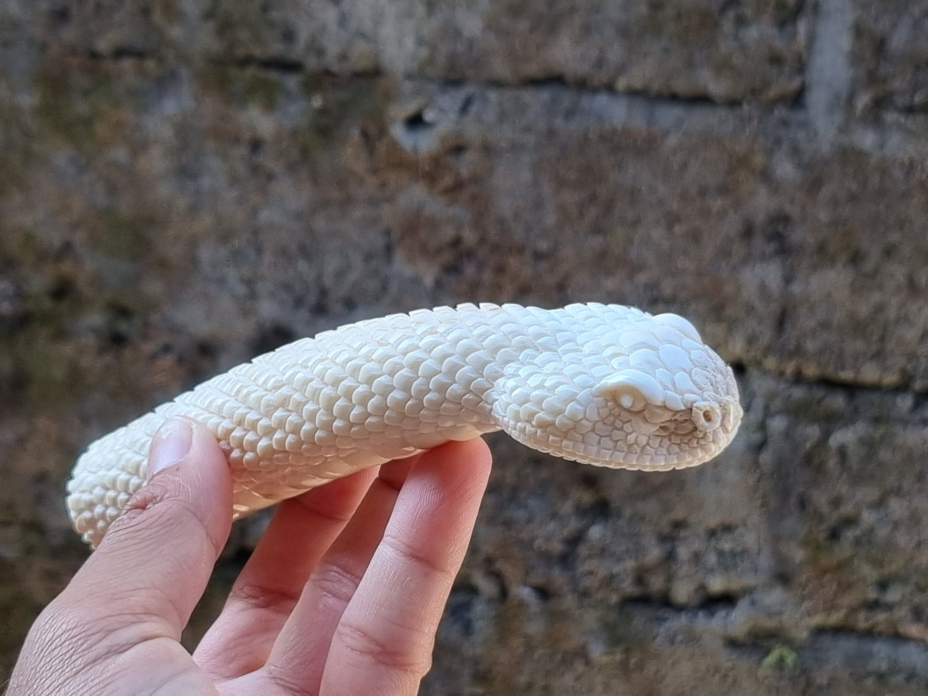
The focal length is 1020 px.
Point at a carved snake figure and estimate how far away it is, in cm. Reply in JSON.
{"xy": [439, 401], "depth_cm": 22.3}
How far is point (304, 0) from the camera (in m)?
0.315
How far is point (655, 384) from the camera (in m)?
0.208
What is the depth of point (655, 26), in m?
0.309
